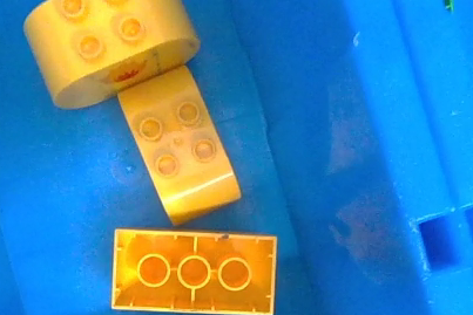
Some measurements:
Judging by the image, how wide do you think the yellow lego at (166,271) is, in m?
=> 0.031 meters
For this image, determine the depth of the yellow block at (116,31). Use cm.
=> 16.7 centimeters
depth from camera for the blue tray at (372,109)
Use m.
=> 0.096 meters
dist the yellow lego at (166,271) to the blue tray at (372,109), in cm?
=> 10.8 centimeters
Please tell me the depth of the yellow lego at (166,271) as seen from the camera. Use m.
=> 0.180 meters
